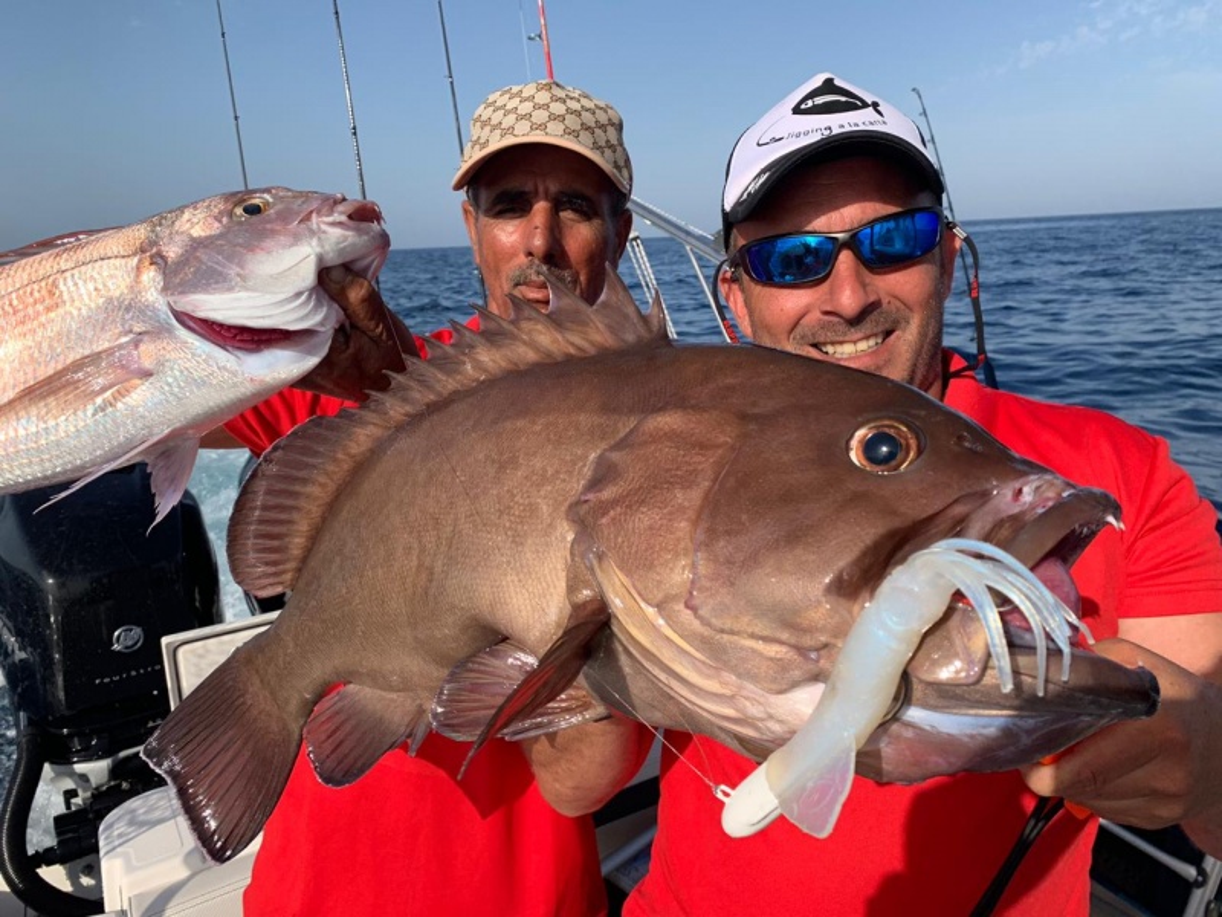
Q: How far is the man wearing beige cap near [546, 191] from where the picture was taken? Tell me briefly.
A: Somewhere near 1117 mm.
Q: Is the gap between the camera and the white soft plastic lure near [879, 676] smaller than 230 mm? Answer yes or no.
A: no
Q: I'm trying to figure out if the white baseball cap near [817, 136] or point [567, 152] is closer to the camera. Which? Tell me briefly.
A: The white baseball cap near [817, 136], it seems.
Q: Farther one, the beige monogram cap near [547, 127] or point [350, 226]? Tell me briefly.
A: It's the beige monogram cap near [547, 127].
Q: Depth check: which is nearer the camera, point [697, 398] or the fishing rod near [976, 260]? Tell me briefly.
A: The closer one is point [697, 398].
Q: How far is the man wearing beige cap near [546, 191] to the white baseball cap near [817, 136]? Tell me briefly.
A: Straight line: 317 mm.
